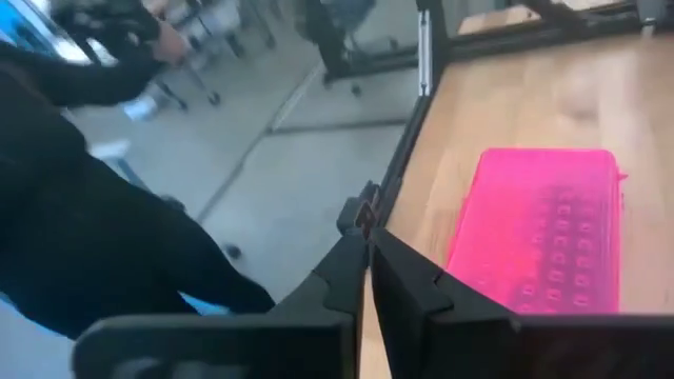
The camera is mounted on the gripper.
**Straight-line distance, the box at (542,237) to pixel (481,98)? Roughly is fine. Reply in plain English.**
From the box at (542,237) to pixel (481,98) it is 0.3 m.

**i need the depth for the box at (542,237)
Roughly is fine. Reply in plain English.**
The distance from the camera to the box at (542,237) is 0.3 m.

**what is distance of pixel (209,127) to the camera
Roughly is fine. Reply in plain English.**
Pixel (209,127) sits 3.3 m from the camera.

